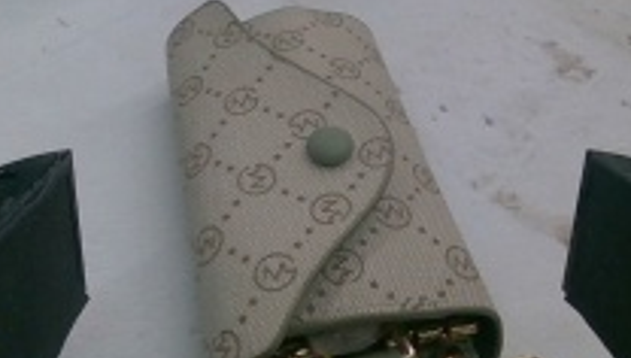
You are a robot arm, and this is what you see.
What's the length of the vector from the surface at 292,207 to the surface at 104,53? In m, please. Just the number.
0.111
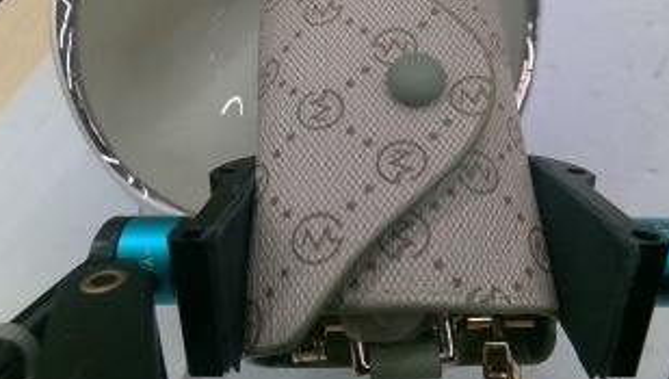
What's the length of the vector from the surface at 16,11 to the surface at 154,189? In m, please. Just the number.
0.211
